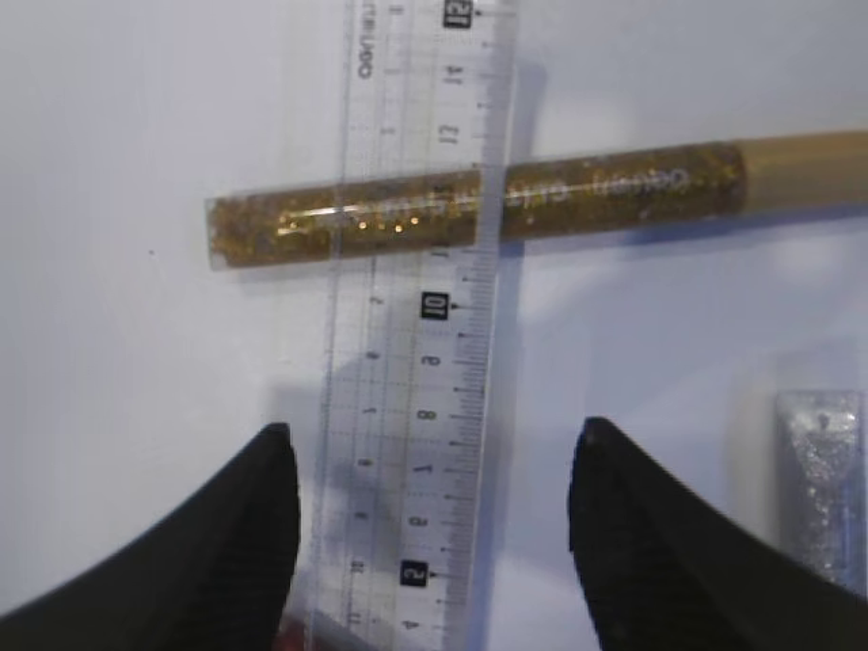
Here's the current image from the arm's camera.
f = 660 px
The gold glue at (475, 204) lies at roughly 119 mm from the camera.
The depth of the silver glue at (821, 475) is 124 mm.
Distance from the claw tips to the ruler at (422, 341) is estimated at 18 mm.
With respect to the gripper tips, the lateral displacement of the silver glue at (821, 475) is 72 mm right.
To line the gripper up with the gold glue at (475, 204), it needs to move 9 mm right.
